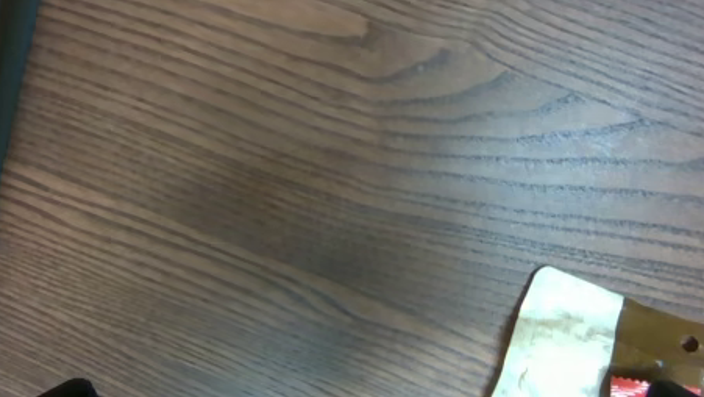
Prompt: depth of pixel [36, 25]
Response: 25.7 cm.

Prompt: I'm wondering how far pixel [611, 282] is from pixel [152, 216].
Response: 22.7 cm.

Prompt: Give me the range from the camera to pixel [623, 369].
Response: 23.1 cm.

Prompt: Please compute the straight-line distance between pixel [623, 369] and pixel [281, 225].
Response: 17.8 cm.

Prompt: Distance of pixel [281, 225] from camera < 34 cm? Yes or no?
Response: Yes.

Prompt: does the camera sit more than 10 cm from pixel [484, 83]
Yes or no?
Response: Yes.

Prompt: From where this photo was taken, how far away is pixel [572, 249]?
Response: 23.6 cm.

Prompt: Please tell me the depth of pixel [152, 216] as seen from the camera.
Response: 25.8 cm.

